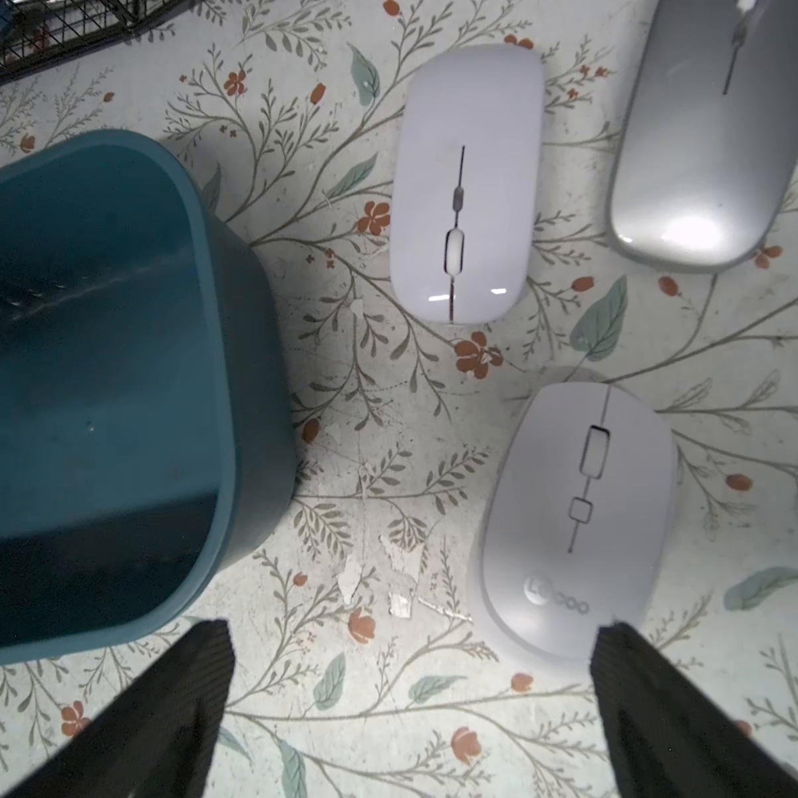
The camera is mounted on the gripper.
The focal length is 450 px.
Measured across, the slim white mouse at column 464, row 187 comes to 5.6 cm.
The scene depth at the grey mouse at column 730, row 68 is 15.4 cm.
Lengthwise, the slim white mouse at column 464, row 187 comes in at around 11.0 cm.
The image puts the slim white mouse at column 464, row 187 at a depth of 17.3 cm.
